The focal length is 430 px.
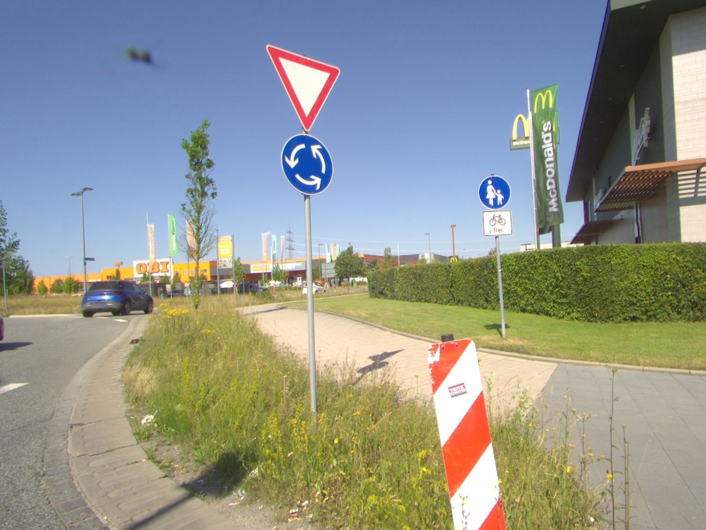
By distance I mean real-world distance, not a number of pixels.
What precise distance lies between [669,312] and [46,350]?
42.7 ft

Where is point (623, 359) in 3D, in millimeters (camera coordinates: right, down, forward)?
(3835, 1281, 5946)

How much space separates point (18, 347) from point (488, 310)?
12055mm

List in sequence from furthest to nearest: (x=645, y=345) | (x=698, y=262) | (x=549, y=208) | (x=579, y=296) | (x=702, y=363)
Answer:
(x=549, y=208) → (x=579, y=296) → (x=698, y=262) → (x=645, y=345) → (x=702, y=363)

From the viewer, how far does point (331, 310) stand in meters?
15.8

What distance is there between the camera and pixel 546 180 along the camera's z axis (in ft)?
69.8

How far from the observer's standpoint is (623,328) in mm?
8690

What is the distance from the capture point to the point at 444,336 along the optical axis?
28.2 feet

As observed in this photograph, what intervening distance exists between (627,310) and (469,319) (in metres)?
3.78

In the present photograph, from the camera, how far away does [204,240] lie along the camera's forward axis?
1419 centimetres

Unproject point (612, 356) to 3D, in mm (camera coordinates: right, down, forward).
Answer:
(3776, 1282, 6106)

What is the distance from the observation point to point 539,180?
21522mm

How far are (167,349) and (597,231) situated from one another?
34.3 meters

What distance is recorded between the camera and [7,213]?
43827 millimetres

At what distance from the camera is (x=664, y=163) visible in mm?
14912

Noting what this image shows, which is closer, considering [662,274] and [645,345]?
[645,345]

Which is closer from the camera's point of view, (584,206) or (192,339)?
(192,339)

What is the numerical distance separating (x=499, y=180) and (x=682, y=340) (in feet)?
13.0

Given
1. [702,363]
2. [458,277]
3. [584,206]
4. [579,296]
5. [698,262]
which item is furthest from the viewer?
[584,206]

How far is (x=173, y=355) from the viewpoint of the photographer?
777 cm

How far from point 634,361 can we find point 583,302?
4285 mm

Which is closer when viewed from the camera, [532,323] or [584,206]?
[532,323]

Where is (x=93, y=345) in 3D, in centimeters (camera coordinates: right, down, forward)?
(-570, 171, 983)
